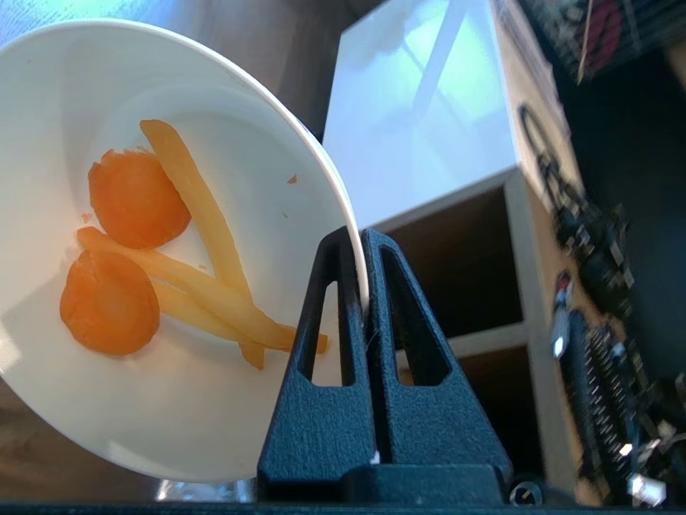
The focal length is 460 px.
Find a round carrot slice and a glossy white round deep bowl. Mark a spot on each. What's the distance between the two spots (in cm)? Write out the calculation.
Round carrot slice: at (136, 202), depth ≈ 14.2 cm
Glossy white round deep bowl: at (165, 408), depth ≈ 14.9 cm
Difference across the image ≈ 6.7 cm
Depth difference = 14.9 − 14.2 = 0.7 cm
Straight-line distance = √(difference across the image² + depth difference²) = √(6.7² + 0.7²) = 6.7 cm
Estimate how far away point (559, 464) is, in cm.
31.1
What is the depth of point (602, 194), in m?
0.92
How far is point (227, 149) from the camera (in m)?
0.14
